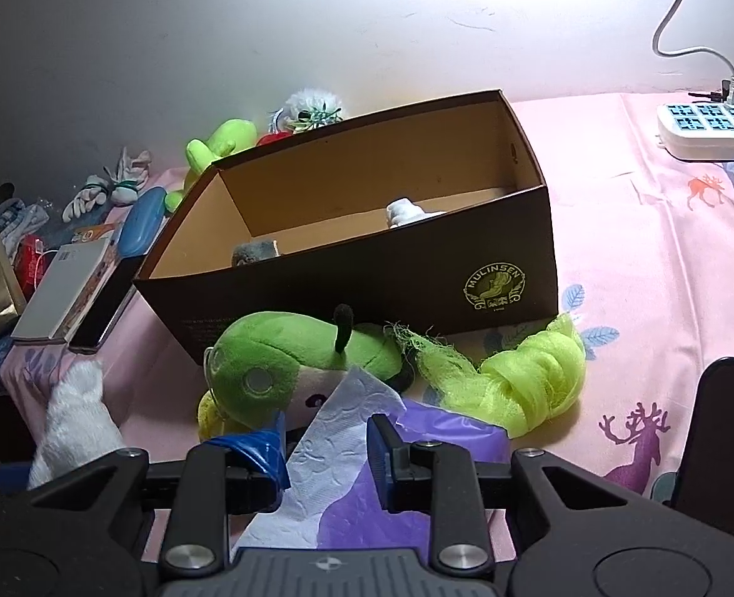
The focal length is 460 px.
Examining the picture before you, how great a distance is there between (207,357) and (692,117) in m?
0.572

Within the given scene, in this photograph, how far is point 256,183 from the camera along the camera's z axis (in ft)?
1.706

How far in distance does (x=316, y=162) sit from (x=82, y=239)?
1.815 ft

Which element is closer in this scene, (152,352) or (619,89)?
(152,352)

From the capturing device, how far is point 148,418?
39.5 cm

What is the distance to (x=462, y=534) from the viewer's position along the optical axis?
0.206ft

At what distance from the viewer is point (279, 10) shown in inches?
24.48

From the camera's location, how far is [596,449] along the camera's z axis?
257 millimetres

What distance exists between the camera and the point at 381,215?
522 millimetres

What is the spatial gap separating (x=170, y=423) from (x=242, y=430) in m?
0.133

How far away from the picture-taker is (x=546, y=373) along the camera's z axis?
0.861 ft

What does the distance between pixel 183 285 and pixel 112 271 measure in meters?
0.428

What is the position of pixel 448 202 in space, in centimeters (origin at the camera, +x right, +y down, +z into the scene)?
(9.1, -10.6, 50.4)

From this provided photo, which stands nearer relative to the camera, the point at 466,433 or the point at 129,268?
the point at 466,433

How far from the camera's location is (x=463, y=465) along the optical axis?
0.283ft

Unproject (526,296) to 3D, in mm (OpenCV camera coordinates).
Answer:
(117, -2, 328)

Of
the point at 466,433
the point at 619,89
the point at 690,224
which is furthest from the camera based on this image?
the point at 619,89

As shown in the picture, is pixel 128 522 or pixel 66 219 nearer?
pixel 128 522

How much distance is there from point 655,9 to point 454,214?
0.549m

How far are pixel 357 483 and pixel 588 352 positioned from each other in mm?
197

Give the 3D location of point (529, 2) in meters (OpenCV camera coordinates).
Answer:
(0.237, -0.415, 0.534)

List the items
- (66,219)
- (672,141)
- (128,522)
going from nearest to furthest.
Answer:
(128,522) → (672,141) → (66,219)

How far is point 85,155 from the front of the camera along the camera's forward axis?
0.905 m
